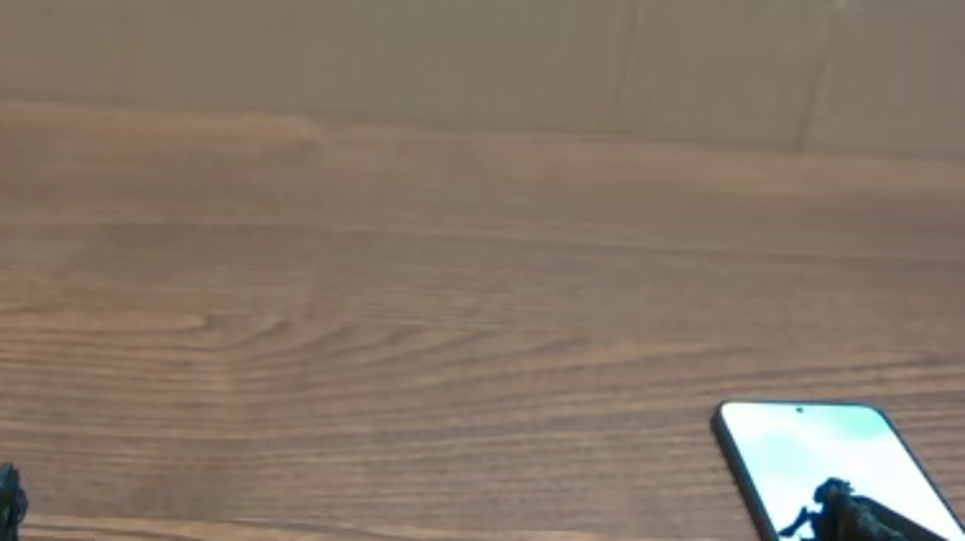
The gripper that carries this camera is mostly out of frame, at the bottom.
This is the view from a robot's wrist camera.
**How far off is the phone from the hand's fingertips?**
Around 29.5cm.

